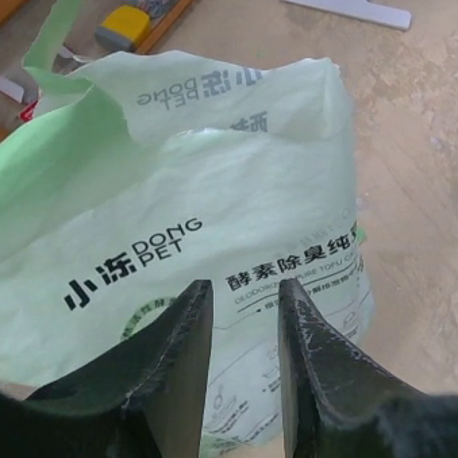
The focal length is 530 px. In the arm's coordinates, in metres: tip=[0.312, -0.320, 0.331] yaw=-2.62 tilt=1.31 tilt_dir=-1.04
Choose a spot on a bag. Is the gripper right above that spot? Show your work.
Bag: pixel (176, 168)
Spot straight below the gripper: (260, 384)
Error right in the picture ≈ -0.032 m
Error up in the picture ≈ 0.067 m
Picture right, in the arm's axes = (cos(yaw), sin(yaw)) = (cos(-2.62), sin(-2.62)) = (-0.867, -0.498)
Picture up, in the arm's axes = (-sin(yaw), cos(yaw)) = (0.498, -0.867)
Move = error right × picture right + error up × picture up = -0.032 × (-0.867, -0.498) + 0.067 × (0.498, -0.867) = (0.061, -0.042) m
Target = tip + move = (0.312, -0.320) + (0.061, -0.042) = (0.373, -0.362) m
Distance to move = √(0.061² + (-0.042)²) = 0.074 m
Lined up (within 0.02 m)? 0.074 ≥ 0.02, so no
